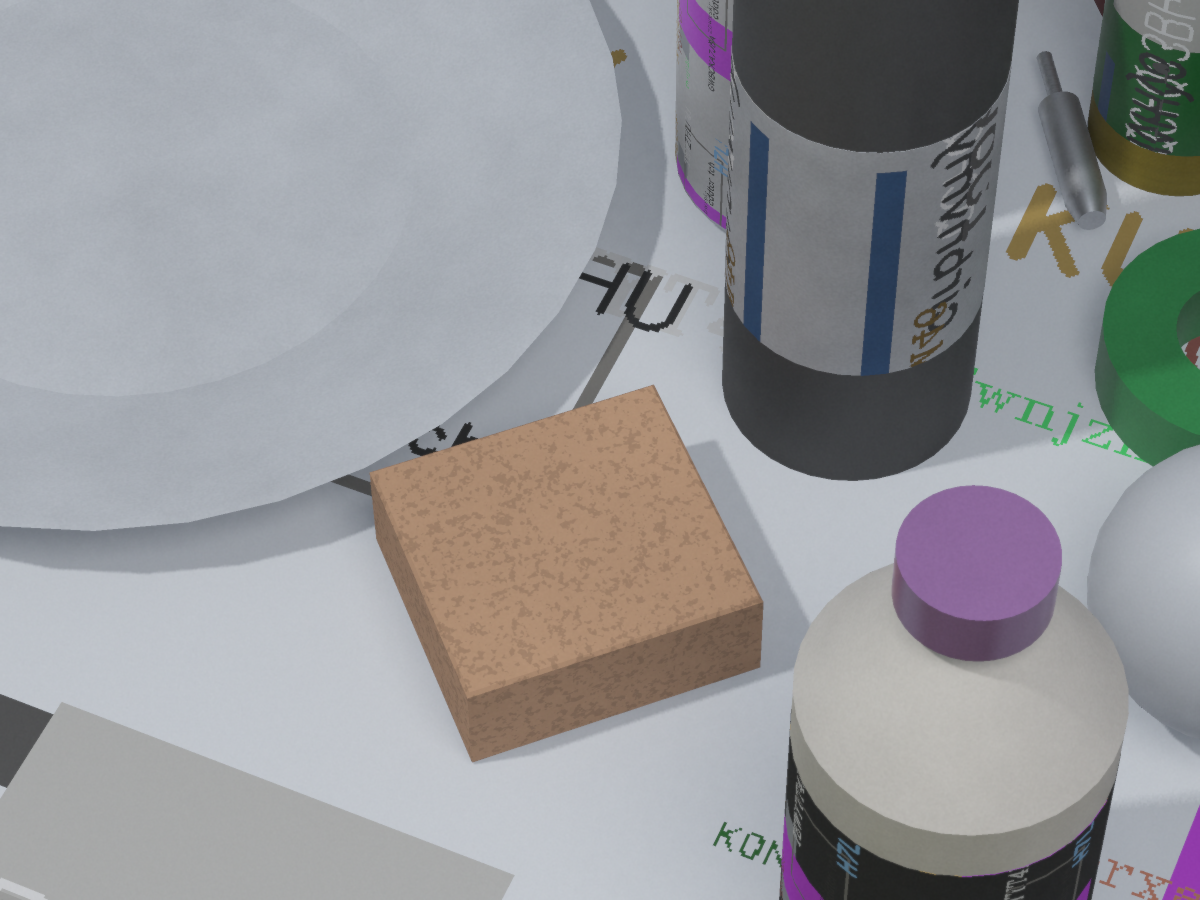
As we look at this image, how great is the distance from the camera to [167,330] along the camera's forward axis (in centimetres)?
85.5

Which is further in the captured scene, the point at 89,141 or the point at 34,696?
the point at 89,141

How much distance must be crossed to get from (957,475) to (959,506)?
19.1cm

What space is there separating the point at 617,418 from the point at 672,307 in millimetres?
64

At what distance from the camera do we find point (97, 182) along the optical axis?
884mm

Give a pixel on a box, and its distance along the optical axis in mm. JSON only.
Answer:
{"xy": [566, 572], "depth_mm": 782}

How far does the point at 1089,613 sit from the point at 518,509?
16.2 cm

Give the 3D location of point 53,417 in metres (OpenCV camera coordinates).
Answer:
(-0.129, -0.008, 0.835)

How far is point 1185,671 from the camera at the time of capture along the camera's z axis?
0.746m

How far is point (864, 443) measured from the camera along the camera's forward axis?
81.9cm

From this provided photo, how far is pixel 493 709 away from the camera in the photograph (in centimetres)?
77.0

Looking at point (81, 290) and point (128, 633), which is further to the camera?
point (81, 290)

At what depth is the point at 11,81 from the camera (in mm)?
905

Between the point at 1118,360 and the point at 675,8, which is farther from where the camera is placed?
the point at 675,8

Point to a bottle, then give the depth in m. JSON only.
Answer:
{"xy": [954, 719], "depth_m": 0.644}

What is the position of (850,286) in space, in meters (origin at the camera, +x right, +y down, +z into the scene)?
(0.055, -0.036, 0.774)

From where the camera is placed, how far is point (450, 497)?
79.5 centimetres

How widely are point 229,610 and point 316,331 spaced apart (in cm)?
8.1

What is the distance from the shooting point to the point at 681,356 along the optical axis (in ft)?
2.802
